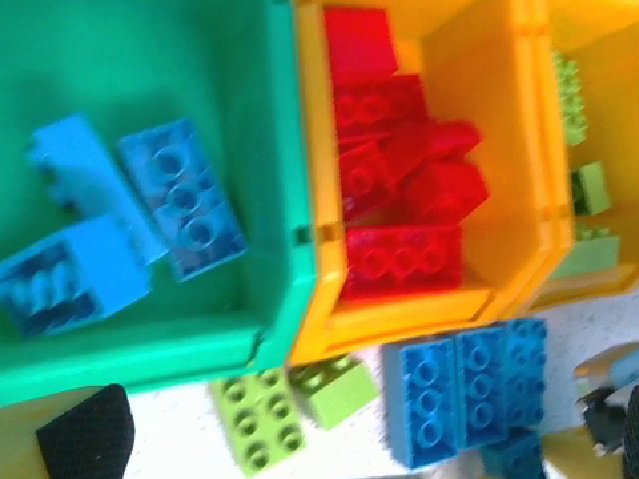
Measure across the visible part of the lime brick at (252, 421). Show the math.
Physical size ≈ 3.2 cm
Opposite edges: (226, 431), (295, 407)
Size in the image = √((295 - 226)² + (431 - 407)²) = 73 px
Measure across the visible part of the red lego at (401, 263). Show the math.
Physical size ≈ 3.2 cm
Opposite edges: (400, 226), (402, 294)
Size in the image = √((402 - 400)² + (294 - 226)²) = 68 px
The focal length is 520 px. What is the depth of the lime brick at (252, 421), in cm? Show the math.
Depth = focal length × physical size / size in the image = 520 × 3.2 / 73 = 22.8 cm
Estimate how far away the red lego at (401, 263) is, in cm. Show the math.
Depth = focal length × physical size / size in the image = 520 × 3.2 / 68 = 24.5 cm
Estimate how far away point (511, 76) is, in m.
0.246
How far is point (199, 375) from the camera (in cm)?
20.9
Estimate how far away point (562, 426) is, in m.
0.345
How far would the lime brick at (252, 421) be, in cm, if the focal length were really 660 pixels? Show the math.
Depth = focal length × physical size / size in the image = 660 × 3.2 / 73 = 28.9 cm
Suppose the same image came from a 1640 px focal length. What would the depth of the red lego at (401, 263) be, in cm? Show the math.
Depth = focal length × physical size / size in the image = 1640 × 3.2 / 68 = 77.2 cm
